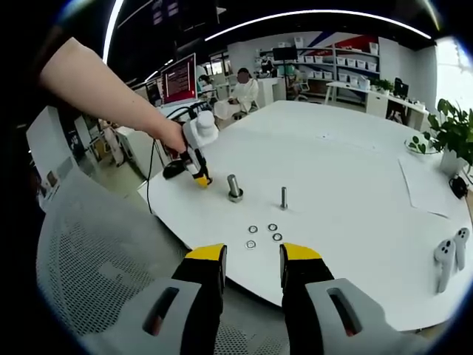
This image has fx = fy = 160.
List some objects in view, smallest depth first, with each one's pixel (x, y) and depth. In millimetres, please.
1. metal washer: [250, 245], 277 mm
2. metal washer: [277, 237], 282 mm
3. silver metal bolt: [284, 205], 327 mm
4. silver metal bolt: [235, 194], 367 mm
5. computer monitor: [179, 80], 638 mm

